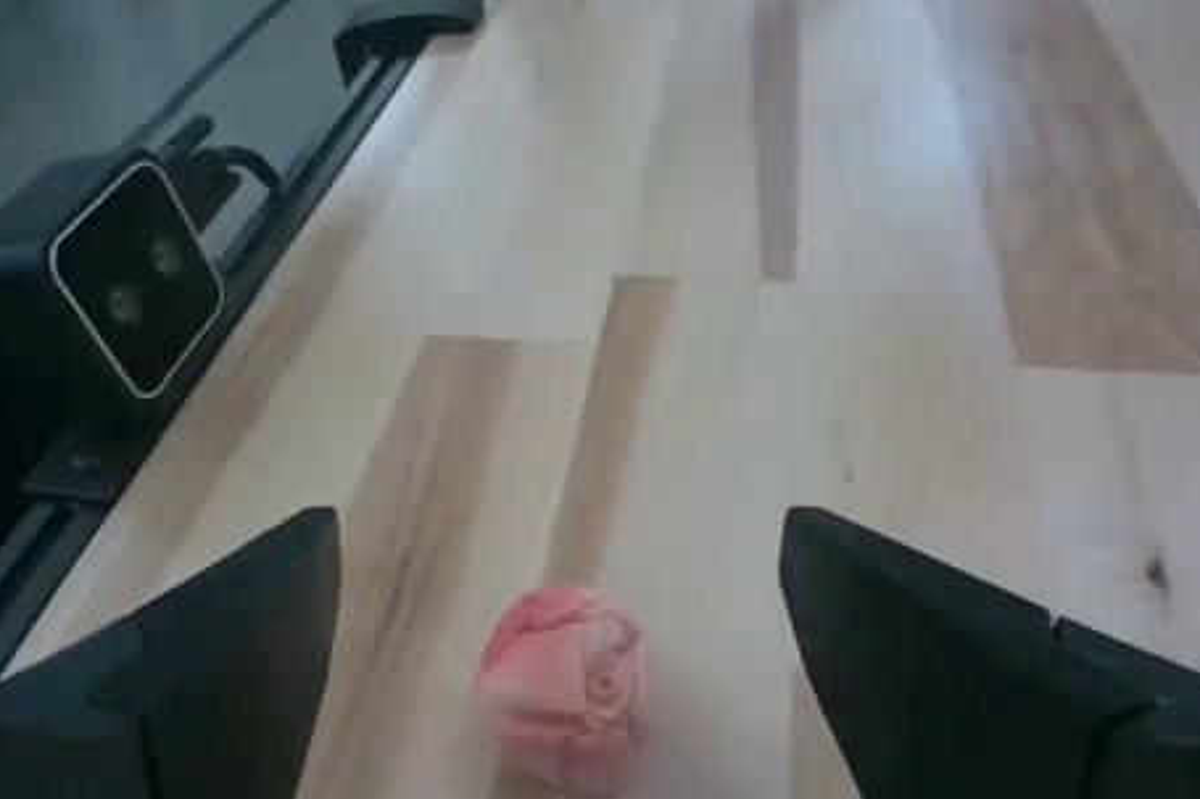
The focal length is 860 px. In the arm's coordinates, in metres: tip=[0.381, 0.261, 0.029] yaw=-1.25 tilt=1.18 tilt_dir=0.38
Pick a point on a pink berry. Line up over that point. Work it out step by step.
Pink berry: pixel (563, 686)
Spot straight below the gripper: (578, 626)
Gap right in the picture ~ -0.003 m
Gap up in the picture ~ -0.009 m
Picture right, in the arm's axes = (cos(yaw), sin(yaw)) = (cos(-1.25), sin(-1.25)) = (0.315, -0.949)
Picture up, in the arm's axes = (-sin(yaw), cos(yaw)) = (0.949, 0.315)
Move = gap right * picture right + gap up * picture up = -0.003 * (0.315, -0.949) + (-0.009) * (0.949, 0.315) = (-0.009, 0.000) m
Target = tip + move = (0.381, 0.261) + (-0.009, 0.000) = (0.372, 0.261) m
Distance to move = sqrt((-0.009)**2 + 0.000**2) = 0.009 m
Lined up before moving (within 0.02 m)? 0.009 < 0.02, so yes
